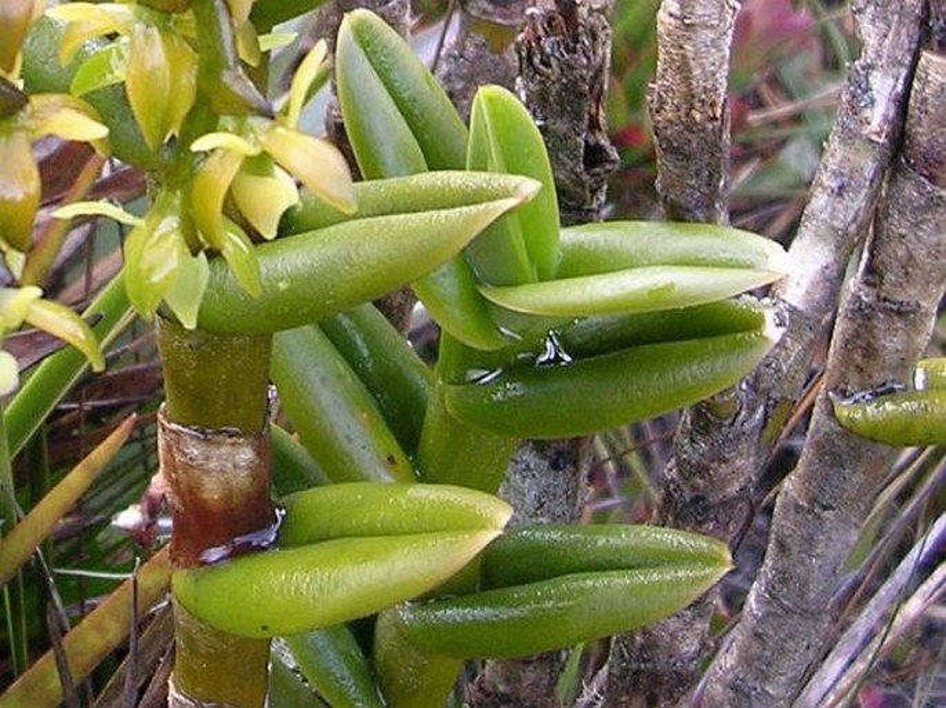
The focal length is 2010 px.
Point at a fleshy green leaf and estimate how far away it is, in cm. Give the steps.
Position in the image: (554, 612)
Endpoints: (405, 634), (725, 570)
Size in pixels = √((725 − 405)² + (634 − 570)²) = 326 px
Physical size ≈ 3.8 cm
Depth = focal length × physical size / size in pixels = 2010 × 3.8 / 326 = 23.4 cm
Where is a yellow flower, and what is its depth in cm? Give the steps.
Position in the image: (268, 166)
Endpoints: (196, 224), (323, 61)
Size in pixels = √((323 − 196)² + (224 − 61)²) = 207 px
Physical size ≈ 1.9 cm
Depth = focal length × physical size / size in pixels = 2010 × 1.9 / 207 = 18.4 cm
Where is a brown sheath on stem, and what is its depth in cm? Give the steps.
Position in the image: (213, 487)
Endpoints: (211, 431), (211, 559)
Size in pixels = 559 − 431 = 128 px
Physical size ≈ 1.4 cm
Depth = focal length × physical size / size in pixels = 2010 × 1.4 / 128 = 22.0 cm
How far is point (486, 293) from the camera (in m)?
0.224
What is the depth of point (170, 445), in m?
0.225
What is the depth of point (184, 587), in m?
0.226
